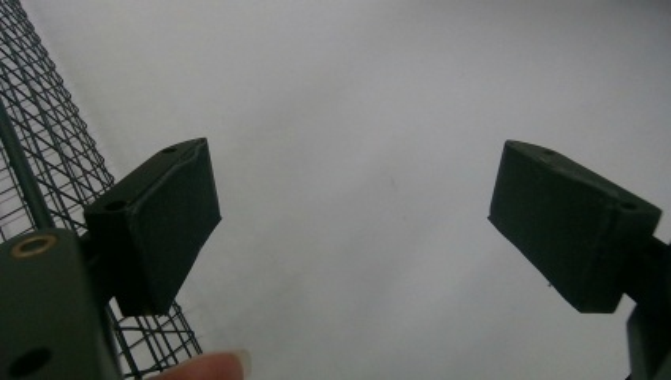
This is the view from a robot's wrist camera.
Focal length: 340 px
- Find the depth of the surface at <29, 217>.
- 0.158m
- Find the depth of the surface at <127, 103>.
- 0.194m
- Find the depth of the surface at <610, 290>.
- 0.065m
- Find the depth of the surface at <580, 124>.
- 0.198m
